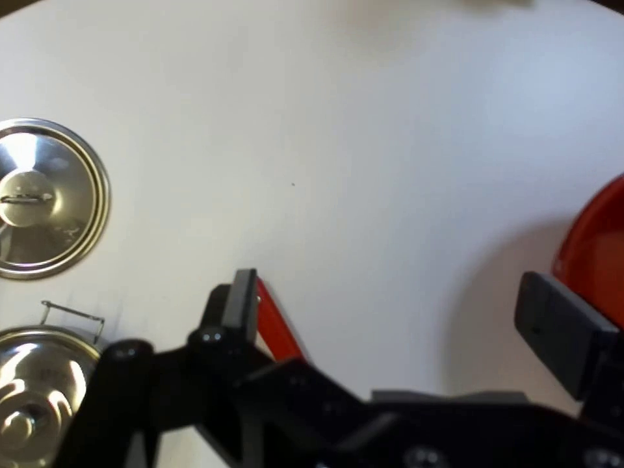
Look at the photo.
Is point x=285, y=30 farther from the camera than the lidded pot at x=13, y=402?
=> Yep.
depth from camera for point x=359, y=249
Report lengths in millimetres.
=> About 310 millimetres.
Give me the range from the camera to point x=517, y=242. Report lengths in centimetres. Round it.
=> About 32 centimetres.
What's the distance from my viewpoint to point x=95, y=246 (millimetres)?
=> About 302 millimetres.
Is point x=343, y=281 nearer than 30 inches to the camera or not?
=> Yep.
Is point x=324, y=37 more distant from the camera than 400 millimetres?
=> Nope.
